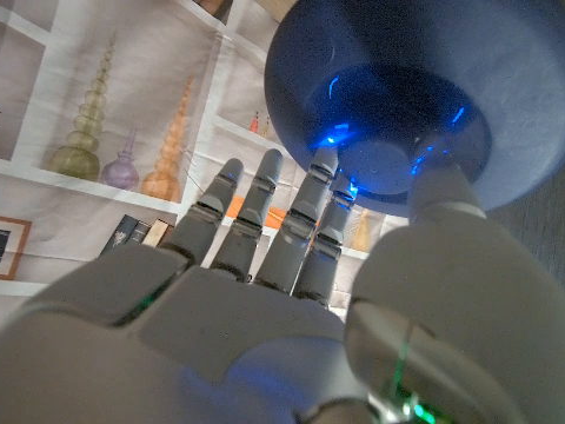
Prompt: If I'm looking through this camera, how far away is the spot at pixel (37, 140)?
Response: approximately 0.362 meters

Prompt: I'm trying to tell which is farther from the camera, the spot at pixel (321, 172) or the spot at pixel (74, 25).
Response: the spot at pixel (74, 25)

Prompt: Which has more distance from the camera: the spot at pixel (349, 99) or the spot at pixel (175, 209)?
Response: the spot at pixel (175, 209)

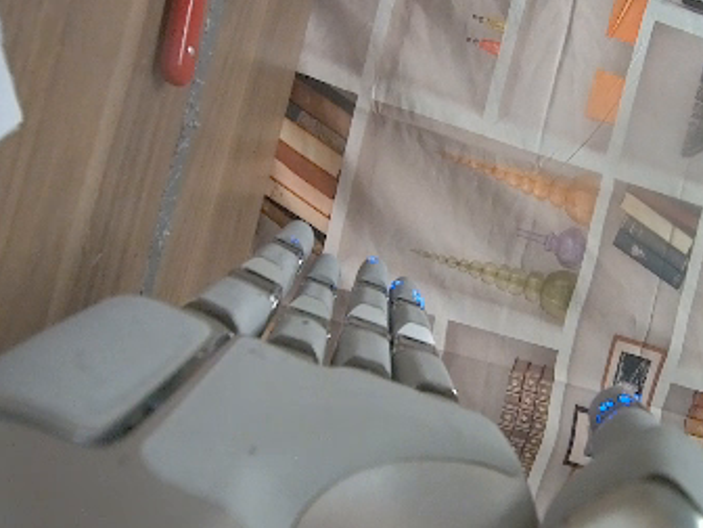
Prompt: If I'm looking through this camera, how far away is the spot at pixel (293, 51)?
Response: approximately 0.516 meters

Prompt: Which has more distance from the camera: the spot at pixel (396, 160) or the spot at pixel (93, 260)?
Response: the spot at pixel (396, 160)

